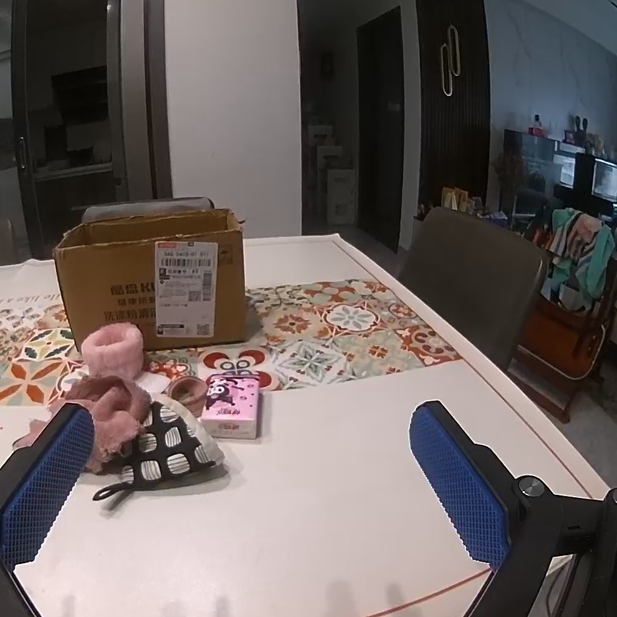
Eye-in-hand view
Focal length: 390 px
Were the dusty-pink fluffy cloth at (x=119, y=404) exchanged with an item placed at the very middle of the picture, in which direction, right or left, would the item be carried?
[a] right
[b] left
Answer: b
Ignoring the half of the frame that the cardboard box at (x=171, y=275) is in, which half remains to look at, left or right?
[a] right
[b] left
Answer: a
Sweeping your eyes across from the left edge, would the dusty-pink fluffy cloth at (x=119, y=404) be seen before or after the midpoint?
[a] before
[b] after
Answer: a
